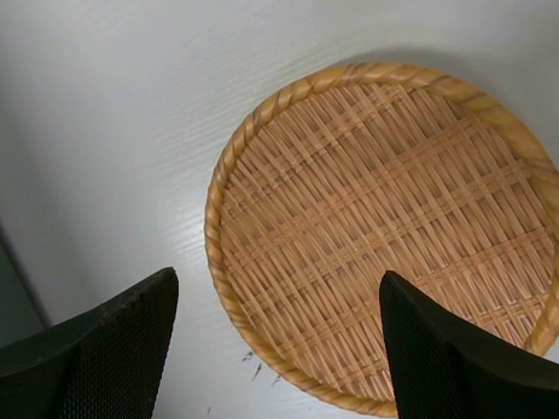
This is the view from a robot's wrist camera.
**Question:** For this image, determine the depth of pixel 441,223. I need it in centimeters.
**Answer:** 21.2 centimeters

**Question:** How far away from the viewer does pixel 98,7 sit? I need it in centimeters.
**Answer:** 26.8 centimeters

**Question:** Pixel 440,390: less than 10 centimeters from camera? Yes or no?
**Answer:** yes

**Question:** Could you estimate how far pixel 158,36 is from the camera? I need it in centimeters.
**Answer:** 25.8 centimeters

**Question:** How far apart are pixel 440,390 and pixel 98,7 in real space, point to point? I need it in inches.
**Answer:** 10.6 inches

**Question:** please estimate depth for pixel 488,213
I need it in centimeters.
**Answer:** 20.1 centimeters

